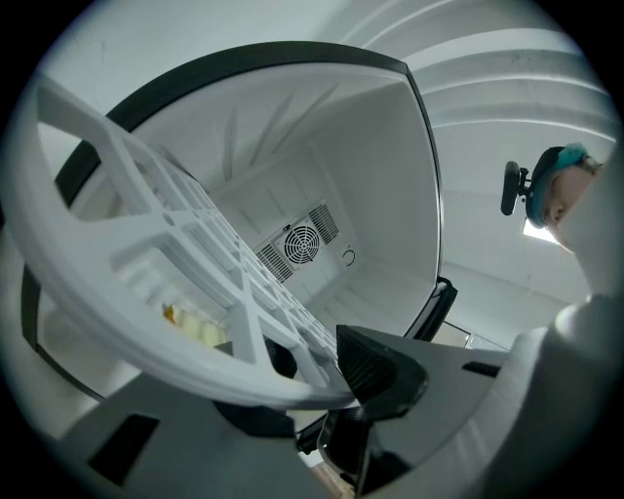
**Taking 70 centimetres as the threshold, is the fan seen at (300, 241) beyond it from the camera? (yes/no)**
no

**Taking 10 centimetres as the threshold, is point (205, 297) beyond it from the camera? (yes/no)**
yes

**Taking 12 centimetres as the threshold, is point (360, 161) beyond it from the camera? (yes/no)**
yes

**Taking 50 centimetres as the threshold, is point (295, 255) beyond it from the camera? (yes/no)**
no

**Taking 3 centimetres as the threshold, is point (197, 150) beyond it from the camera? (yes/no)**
yes

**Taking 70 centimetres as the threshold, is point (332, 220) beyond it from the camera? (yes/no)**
no

